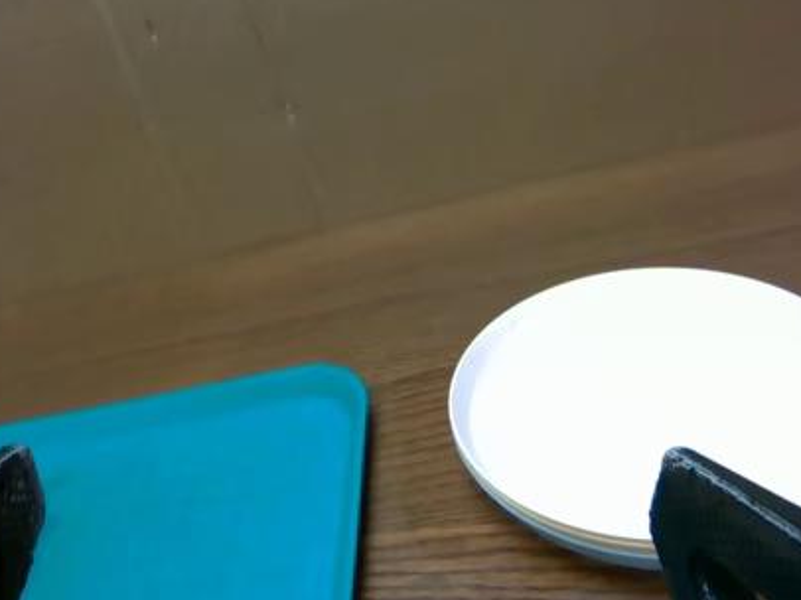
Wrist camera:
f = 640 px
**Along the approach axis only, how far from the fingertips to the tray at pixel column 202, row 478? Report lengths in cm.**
21.4 centimetres

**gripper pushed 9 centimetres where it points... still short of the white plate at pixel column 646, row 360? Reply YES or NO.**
YES

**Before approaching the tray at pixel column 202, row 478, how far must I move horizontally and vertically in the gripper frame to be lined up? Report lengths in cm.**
left: 8.5 centimetres, down: 21.0 centimetres

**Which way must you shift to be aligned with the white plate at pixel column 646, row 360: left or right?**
right

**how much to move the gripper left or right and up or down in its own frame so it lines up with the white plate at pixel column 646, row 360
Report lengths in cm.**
right: 16.2 centimetres, down: 12.8 centimetres

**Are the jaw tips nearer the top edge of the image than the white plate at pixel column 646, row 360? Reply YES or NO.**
NO

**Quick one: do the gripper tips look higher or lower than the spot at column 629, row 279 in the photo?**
lower

